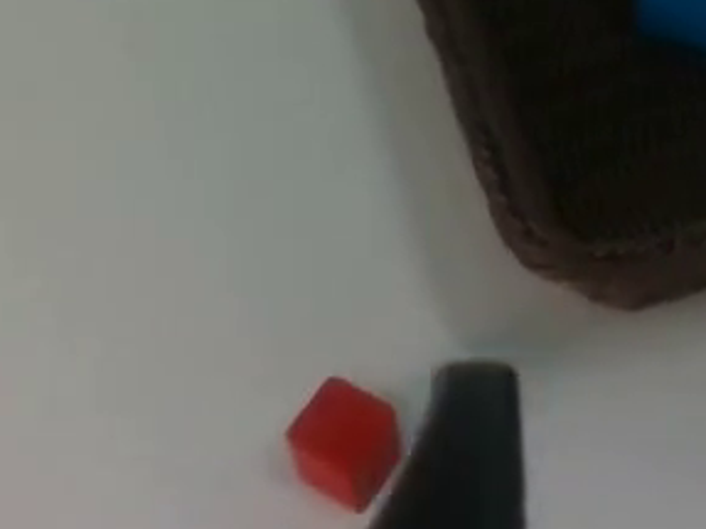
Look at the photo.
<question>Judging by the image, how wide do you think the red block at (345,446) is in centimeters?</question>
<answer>Probably around 3.7 cm.</answer>
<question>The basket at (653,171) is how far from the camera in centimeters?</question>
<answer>61.4 cm from the camera.</answer>
